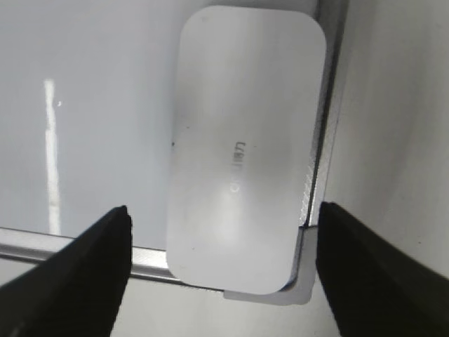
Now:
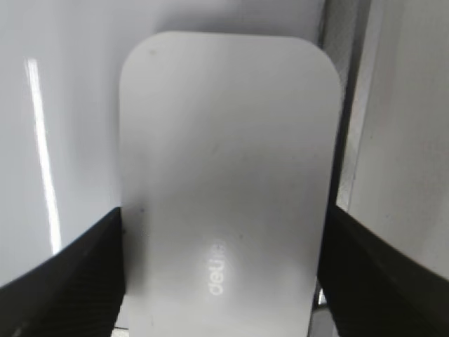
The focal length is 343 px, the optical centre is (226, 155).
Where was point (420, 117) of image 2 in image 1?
[390, 85]
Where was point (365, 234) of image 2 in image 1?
on the gripper
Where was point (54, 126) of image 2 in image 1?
[118, 84]
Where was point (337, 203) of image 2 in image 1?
[327, 147]
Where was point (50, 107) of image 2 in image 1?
[117, 69]
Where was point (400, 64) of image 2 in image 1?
[375, 45]
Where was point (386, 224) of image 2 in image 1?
[365, 170]
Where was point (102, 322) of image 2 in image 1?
on the gripper
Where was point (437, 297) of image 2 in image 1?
on the gripper
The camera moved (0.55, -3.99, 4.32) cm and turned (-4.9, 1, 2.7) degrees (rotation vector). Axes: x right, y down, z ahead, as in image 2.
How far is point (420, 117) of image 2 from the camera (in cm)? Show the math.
In image 1: (390, 85)
Lens distortion: small
Without the rotation = (390, 85) rotated by (4.9, -1, -2.7) degrees = (382, 47)
Shift in y = 47 − 117 = -70 px
Pixels from centre = 47 − 155 = -108 px
Depth = (focal length × move down − pixels from centre × move ahead) ÷ shift = (343 × (-3.99) − (-108) × 4.32) ÷ (-70) = (-1368.57 − (-466.56)) ÷ (-70) = -902.01 ÷ (-70) = 12.9 cm
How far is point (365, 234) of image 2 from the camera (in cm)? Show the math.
In image 1: it moves with the camera, so can't triangulate
Depth ≈ 9.5 cm
